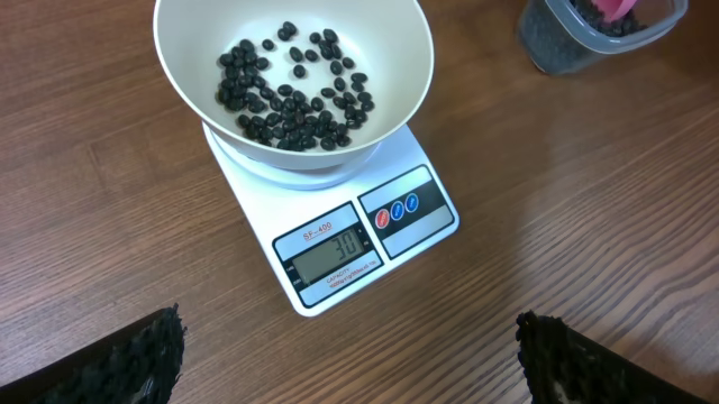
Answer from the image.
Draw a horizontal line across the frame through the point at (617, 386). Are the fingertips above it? yes
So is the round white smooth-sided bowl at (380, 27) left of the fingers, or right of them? right
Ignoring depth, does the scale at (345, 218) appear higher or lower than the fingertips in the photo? higher
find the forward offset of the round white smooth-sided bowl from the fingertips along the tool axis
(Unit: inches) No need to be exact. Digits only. 9
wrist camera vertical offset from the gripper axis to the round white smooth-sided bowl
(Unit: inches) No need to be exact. up by 3
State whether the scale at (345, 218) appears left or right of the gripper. left
